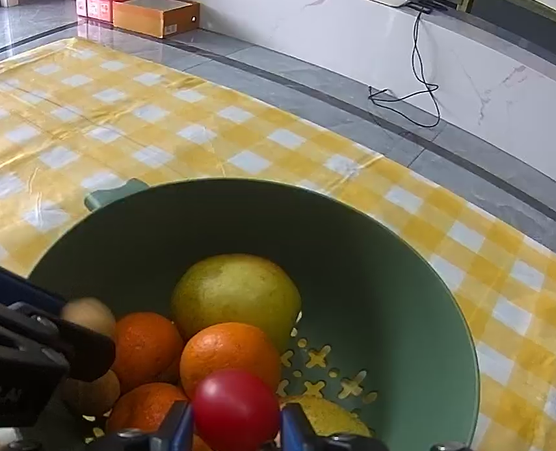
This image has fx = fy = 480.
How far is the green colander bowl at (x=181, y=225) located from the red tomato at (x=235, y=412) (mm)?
It's about 142 mm.
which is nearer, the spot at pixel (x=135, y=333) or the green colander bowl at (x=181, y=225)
The spot at pixel (x=135, y=333) is nearer.
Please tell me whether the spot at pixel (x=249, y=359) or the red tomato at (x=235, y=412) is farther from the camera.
The spot at pixel (x=249, y=359), I'd say.
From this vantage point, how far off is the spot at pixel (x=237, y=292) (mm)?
Close to 228 mm.
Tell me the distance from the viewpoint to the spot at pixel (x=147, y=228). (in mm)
Close to 244 mm.
